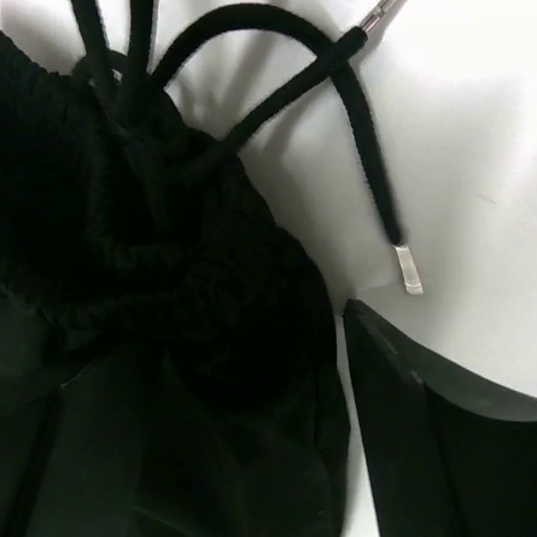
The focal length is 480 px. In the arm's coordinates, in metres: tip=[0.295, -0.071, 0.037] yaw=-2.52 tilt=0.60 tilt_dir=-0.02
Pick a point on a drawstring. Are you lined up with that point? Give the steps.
Drawstring: pixel (130, 101)
Spot straight below the gripper: (254, 312)
Offset right in the image ≈ -0.022 m
Offset up in the image ≈ 0.065 m
Image right, in the arm's axes = (cos(yaw), sin(yaw)) = (cos(-2.52), sin(-2.52)) = (-0.813, -0.582)
Image up, in the arm's axes = (-sin(yaw), cos(yaw)) = (0.582, -0.813)
Move = offset right * image right + offset up * image up = -0.022 * (-0.813, -0.582) + 0.065 * (0.582, -0.813) = (0.056, -0.040) m
Goal = tip + move = (0.295, -0.071) + (0.056, -0.040) = (0.351, -0.111) m
Length of the move = sqrt(0.056^2 + (-0.040)^2) = 0.069 m
Lined up (within 0.02 m)? 0.069 >= 0.02, so no
